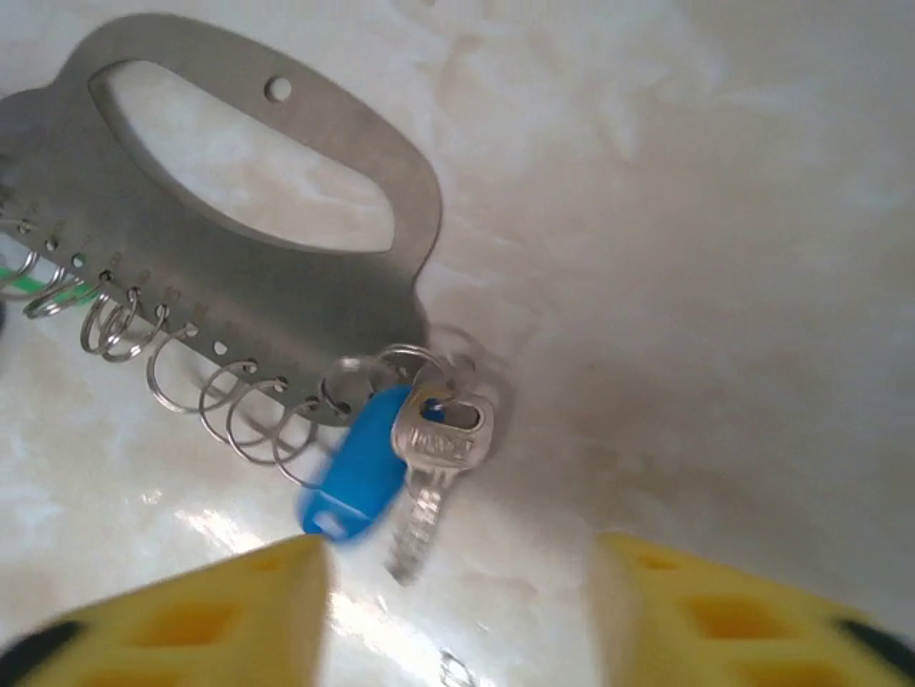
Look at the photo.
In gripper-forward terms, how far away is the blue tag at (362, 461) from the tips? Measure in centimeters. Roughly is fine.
4 cm
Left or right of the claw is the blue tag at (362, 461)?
left
